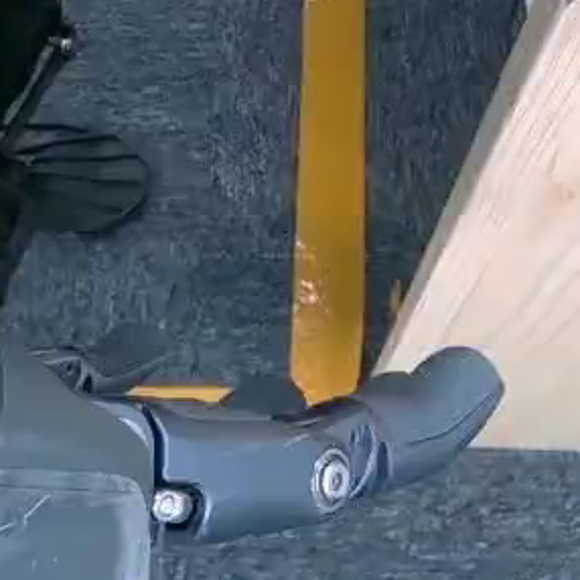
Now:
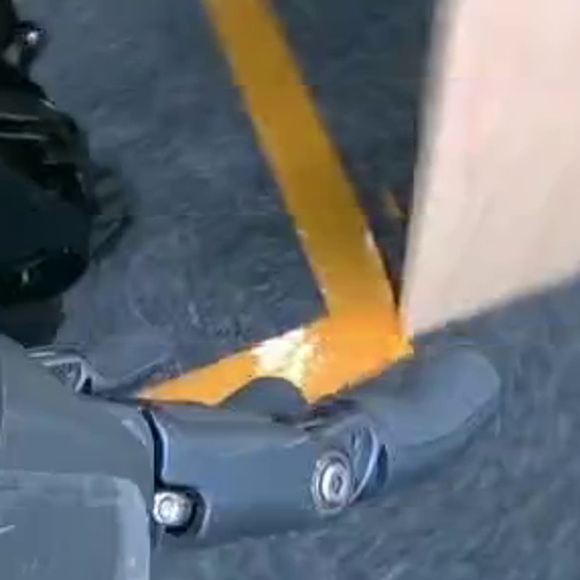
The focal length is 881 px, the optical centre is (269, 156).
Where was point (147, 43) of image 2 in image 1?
[229, 38]
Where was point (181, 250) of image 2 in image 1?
[176, 262]
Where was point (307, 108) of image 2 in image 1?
[356, 164]
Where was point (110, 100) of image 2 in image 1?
[166, 82]
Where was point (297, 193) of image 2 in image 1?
[309, 249]
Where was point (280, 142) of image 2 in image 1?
[315, 190]
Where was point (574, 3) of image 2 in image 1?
[569, 281]
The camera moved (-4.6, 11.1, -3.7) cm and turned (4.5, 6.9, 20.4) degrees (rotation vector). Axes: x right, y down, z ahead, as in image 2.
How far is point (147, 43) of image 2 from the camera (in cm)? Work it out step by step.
In image 1: (229, 38)
Lens distortion: small
Without the rotation = (229, 38) rotated by (-4.5, -6.9, -20.4) degrees = (97, 146)
Disparity in y = 146 − 43 = 103 px
Pixels from centre = 146 − 156 = -10 px
Depth = (focal length × move down − pixels from centre × move ahead) / disparity = (881 × 11.1 − (-10) × (-3.7)) / 103 = (9779.1 − 37) / 103 = 9742.1 / 103 = 94.6 cm
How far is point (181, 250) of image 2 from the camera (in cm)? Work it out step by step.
In image 1: (176, 262)
Lens distortion: small
Without the rotation = (176, 262) rotated by (-4.5, -6.9, -20.4) degrees = (124, 380)
Disparity in y = 380 − 250 = 130 px
Pixels from centre = 380 − 156 = 224 px
Depth = (focal length × move down − pixels from centre × move ahead) / disparity = (881 × 11.1 − 224 × (-3.7)) / 130 = (9779.1 − (-828.8)) / 130 = 10607.9 / 130 = 81.6 cm
